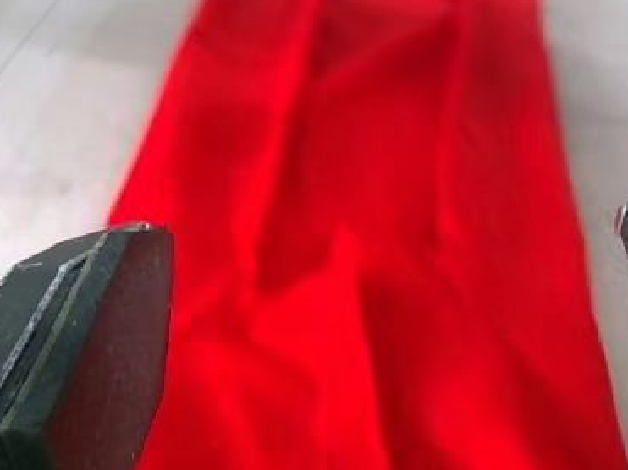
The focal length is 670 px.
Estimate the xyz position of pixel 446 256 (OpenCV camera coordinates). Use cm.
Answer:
(4.5, 0.7, 22.8)

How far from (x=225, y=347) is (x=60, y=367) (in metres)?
0.142

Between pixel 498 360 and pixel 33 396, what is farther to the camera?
pixel 498 360

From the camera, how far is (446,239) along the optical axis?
0.233m

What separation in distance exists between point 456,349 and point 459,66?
153 mm

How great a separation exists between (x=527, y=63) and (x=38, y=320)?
29.6 cm

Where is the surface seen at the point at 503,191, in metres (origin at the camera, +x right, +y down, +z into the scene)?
(0.073, -0.017, 0.254)

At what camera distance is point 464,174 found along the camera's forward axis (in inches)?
10.06

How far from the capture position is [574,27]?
0.352 metres

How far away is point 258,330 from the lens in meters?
0.207

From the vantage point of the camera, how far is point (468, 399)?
192 millimetres

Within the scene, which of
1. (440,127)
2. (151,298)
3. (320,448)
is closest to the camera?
(151,298)

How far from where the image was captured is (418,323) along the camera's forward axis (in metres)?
0.210

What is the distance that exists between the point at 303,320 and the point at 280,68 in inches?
5.18

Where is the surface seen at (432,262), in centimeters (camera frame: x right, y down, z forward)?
(4.0, 0.9, 22.6)

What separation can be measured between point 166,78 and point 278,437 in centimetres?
16.8

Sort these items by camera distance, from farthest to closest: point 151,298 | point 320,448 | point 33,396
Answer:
point 320,448 → point 151,298 → point 33,396

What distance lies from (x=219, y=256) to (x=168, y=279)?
0.125 meters

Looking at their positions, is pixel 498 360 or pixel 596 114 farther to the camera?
pixel 596 114

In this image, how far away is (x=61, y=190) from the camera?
0.241m

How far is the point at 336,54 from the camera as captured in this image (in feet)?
1.006

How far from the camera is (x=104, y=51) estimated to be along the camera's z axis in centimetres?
30.0

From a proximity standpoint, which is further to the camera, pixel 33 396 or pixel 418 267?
pixel 418 267
